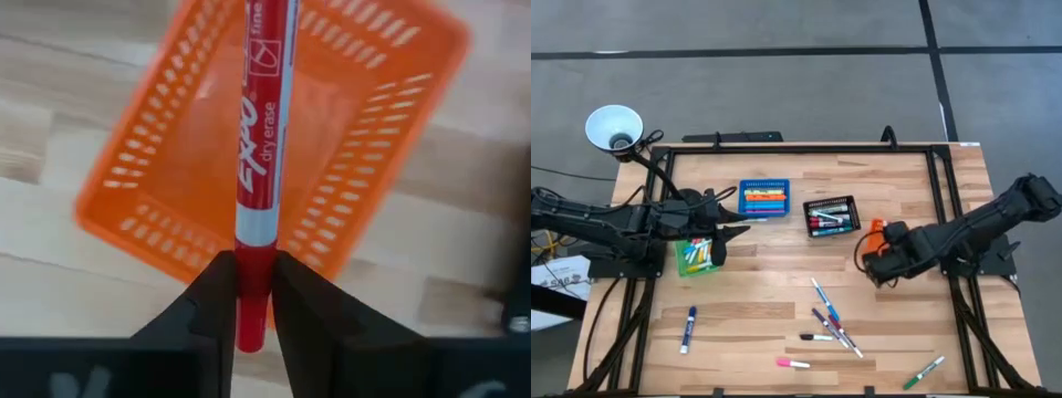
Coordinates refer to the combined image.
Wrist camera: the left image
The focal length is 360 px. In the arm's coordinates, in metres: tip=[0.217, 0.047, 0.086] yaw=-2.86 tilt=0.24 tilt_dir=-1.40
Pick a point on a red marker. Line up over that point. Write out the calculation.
Red marker: pixel (257, 132)
Where the gripper would land: (252, 261)
Gap right in the image ≈ -0.003 m
Gap up in the image ≈ 0.037 m
Image right, in the arm's axes = (cos(yaw), sin(yaw)) = (cos(-2.86), sin(-2.86)) = (-0.961, -0.278)
Image up, in the arm's axes = (-sin(yaw), cos(yaw)) = (0.278, -0.961)
Move = gap right * image right + gap up * image up = -0.003 * (-0.961, -0.278) + 0.037 * (0.278, -0.961) = (0.013, -0.035) m
Target = tip + move = (0.217, 0.047) + (0.013, -0.035) = (0.230, 0.012) m
Distance to move = sqrt(0.013^2 + (-0.035)^2) = 0.037 m
Already lined up (within 0.02 m)? 0.037 >= 0.02, so no
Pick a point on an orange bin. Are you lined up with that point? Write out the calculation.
Orange bin: pixel (320, 135)
Where the gripper would land: (252, 261)
Gap right in the image ≈ 0.050 m
Gap up in the image ≈ 0.044 m
Image right, in the arm's axes = (cos(yaw), sin(yaw)) = (cos(-2.86), sin(-2.86)) = (-0.961, -0.278)
Image up, in the arm's axes = (-sin(yaw), cos(yaw)) = (0.278, -0.961)
Move = gap right * image right + gap up * image up = 0.050 * (-0.961, -0.278) + 0.044 * (0.278, -0.961) = (-0.036, -0.056) m
Target = tip + move = (0.217, 0.047) + (-0.036, -0.056) = (0.181, -0.009) m
Distance to move = sqrt((-0.036)^2 + (-0.056)^2) = 0.067 m
Lined up (within 0.02 m)? 0.067 >= 0.02, so no
